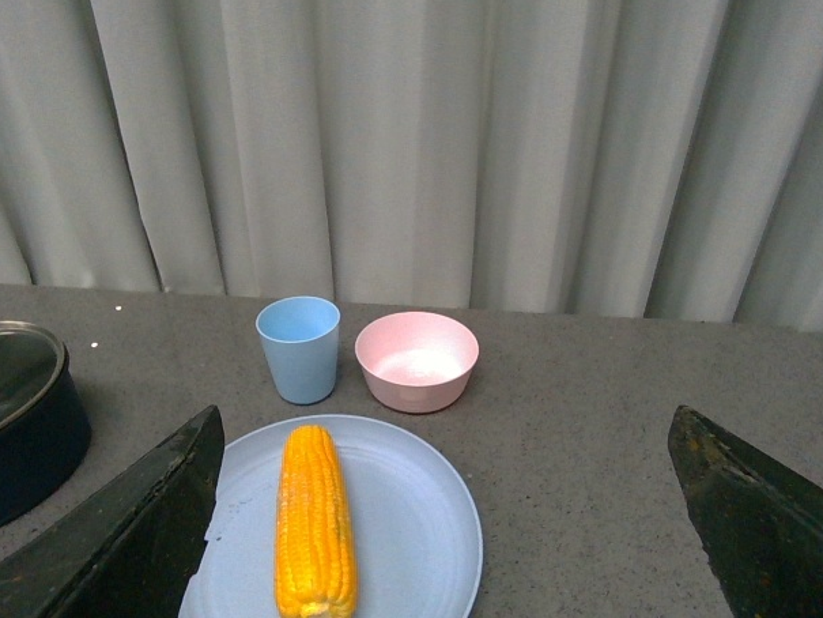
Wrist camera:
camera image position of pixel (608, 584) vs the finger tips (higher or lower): lower
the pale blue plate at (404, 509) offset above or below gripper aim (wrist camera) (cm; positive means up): -27.1
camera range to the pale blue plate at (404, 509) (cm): 40.6
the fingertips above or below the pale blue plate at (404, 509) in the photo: above
